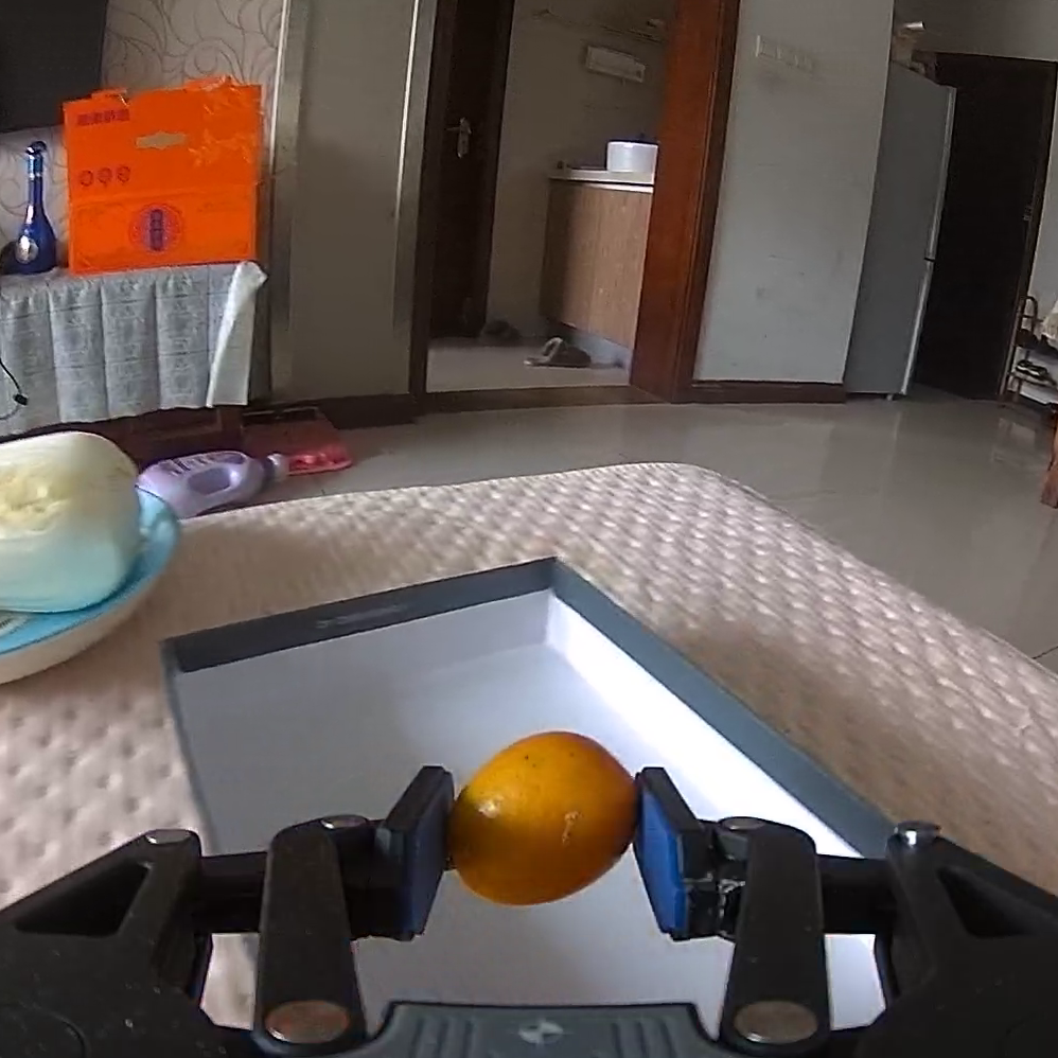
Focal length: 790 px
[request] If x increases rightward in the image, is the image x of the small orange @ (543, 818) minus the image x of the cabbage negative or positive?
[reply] positive
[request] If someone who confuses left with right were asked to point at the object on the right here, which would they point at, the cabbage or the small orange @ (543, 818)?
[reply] the cabbage
